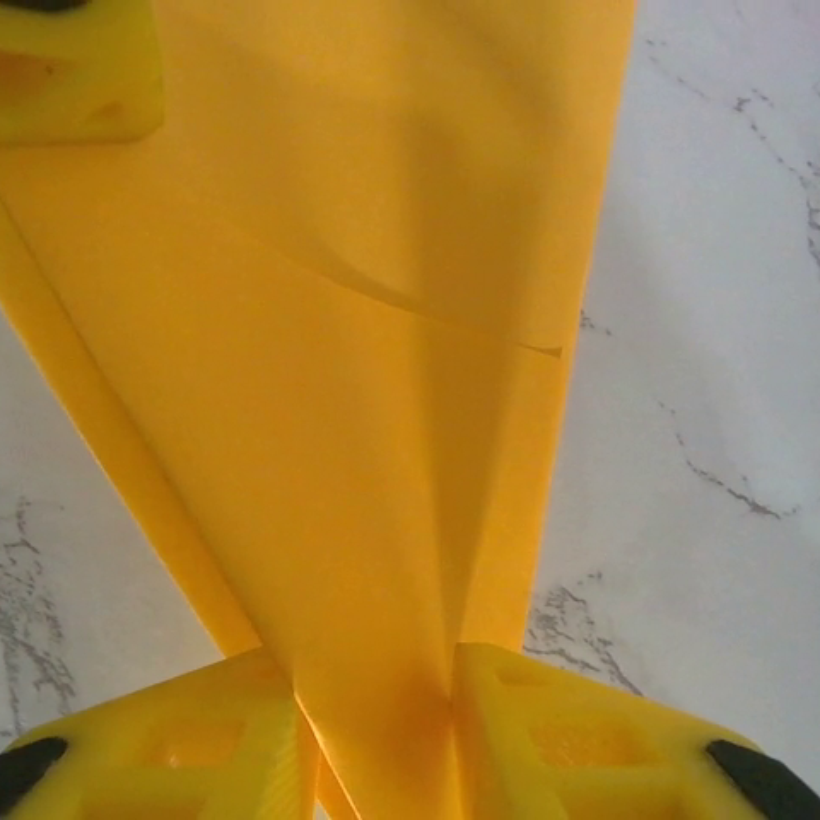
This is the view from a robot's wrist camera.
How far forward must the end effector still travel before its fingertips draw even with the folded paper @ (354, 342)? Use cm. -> Still 2.5 centimetres.
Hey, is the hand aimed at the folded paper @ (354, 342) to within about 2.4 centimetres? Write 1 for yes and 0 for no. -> 0
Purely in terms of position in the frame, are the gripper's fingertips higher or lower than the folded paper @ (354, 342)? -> In the frame, the gripper's fingertips appear lower than the folded paper @ (354, 342).
